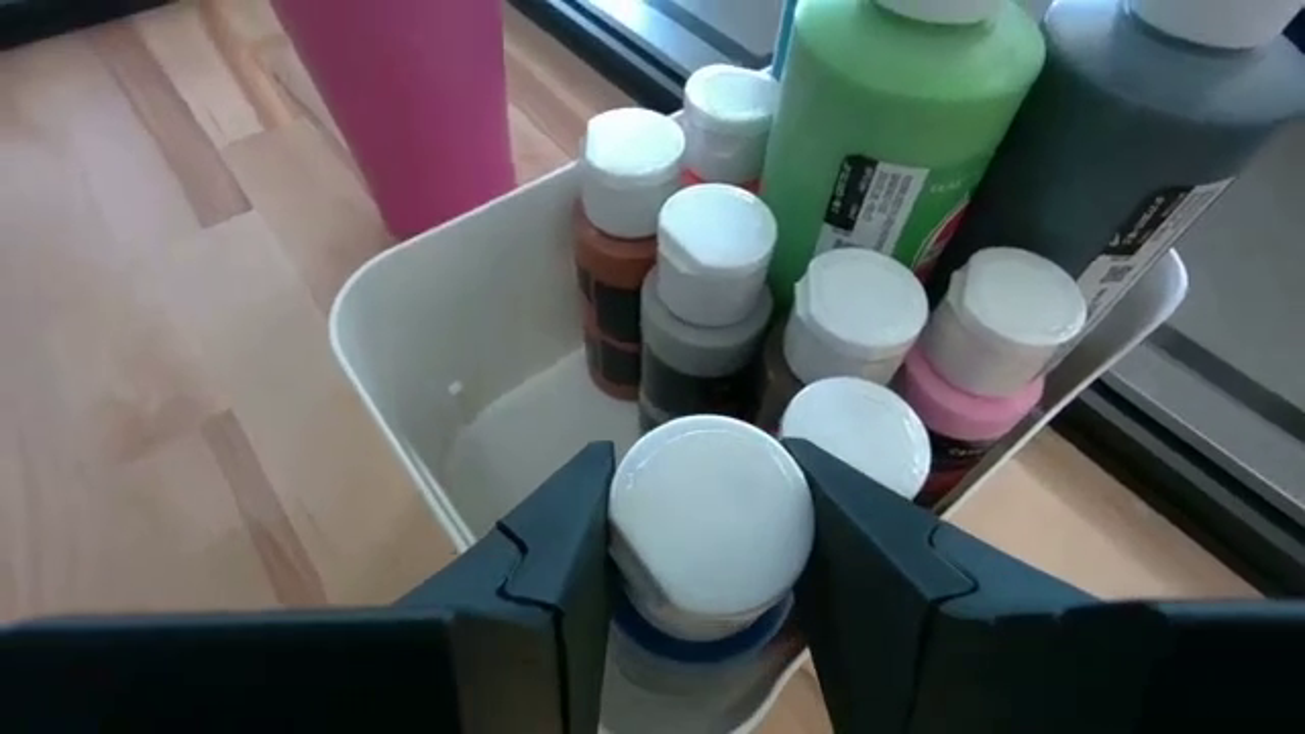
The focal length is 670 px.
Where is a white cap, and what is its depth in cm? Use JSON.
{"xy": [633, 153], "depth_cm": 16.3}
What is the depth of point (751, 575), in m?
0.084
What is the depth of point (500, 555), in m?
0.068
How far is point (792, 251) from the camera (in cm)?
16.3
